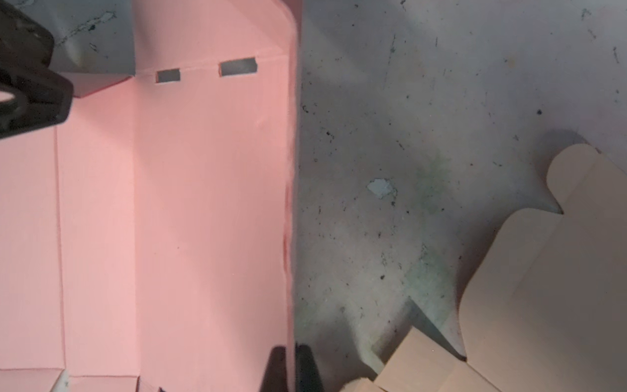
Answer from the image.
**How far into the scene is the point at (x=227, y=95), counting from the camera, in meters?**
0.113 m

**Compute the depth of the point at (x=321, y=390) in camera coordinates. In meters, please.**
0.080 m

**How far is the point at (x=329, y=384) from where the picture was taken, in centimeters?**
20.0 cm

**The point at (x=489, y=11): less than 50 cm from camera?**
yes

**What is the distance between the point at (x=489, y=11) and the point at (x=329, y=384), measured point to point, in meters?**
0.225 m

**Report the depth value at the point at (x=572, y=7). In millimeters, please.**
211 mm

